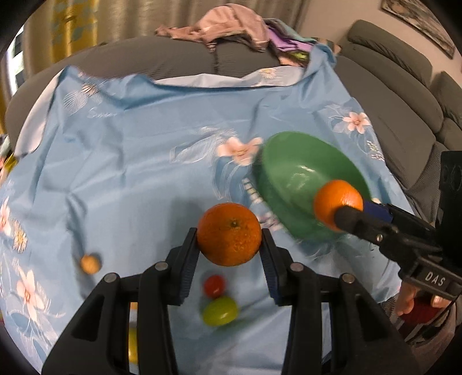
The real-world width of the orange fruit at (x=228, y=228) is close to 0.039 metres.
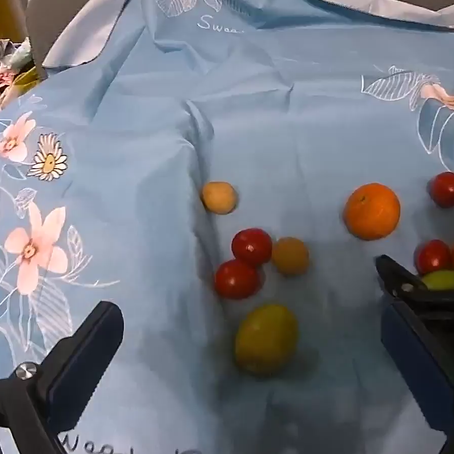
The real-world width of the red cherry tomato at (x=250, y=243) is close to 0.027 metres.
